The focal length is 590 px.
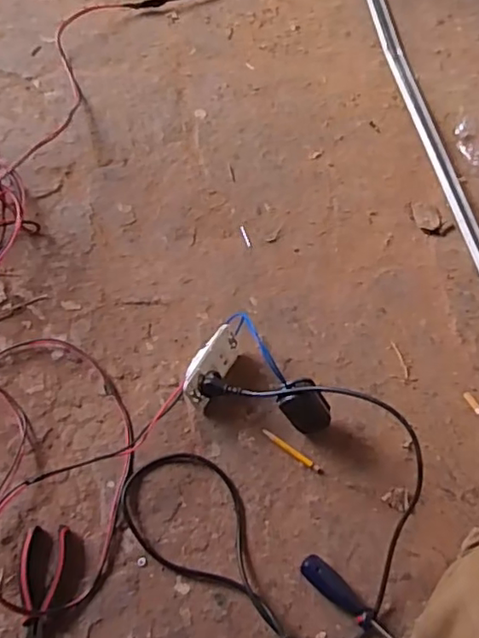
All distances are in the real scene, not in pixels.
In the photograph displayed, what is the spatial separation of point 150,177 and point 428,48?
598 mm

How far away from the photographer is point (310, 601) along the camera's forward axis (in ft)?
2.311

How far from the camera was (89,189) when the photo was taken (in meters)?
0.970

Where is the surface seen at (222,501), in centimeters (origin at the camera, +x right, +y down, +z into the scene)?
(-2.2, 23.3, 75.2)

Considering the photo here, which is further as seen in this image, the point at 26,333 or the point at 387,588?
the point at 26,333

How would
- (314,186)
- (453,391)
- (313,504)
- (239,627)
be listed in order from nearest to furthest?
(239,627) < (313,504) < (453,391) < (314,186)

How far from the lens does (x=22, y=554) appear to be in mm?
704

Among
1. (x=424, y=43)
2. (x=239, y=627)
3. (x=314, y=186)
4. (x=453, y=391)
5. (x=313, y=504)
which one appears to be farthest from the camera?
(x=424, y=43)

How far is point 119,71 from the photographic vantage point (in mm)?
1092

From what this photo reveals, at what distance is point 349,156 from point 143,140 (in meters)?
0.354

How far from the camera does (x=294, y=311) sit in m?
0.891

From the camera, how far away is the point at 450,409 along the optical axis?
0.824 meters

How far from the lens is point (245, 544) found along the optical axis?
0.730 metres

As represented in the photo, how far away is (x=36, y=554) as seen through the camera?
0.704 metres

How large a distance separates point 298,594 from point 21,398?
444 millimetres

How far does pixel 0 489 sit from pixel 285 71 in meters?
0.867

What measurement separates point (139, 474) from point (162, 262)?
326mm

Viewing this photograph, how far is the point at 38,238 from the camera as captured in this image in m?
0.921

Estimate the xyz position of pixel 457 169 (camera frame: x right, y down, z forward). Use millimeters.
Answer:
(366, -252, 1001)

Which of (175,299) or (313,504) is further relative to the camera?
(175,299)

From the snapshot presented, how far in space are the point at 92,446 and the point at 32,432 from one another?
8.5cm

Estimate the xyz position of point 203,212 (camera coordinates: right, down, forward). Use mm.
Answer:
(-59, -172, 959)

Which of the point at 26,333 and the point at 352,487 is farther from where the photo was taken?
the point at 26,333
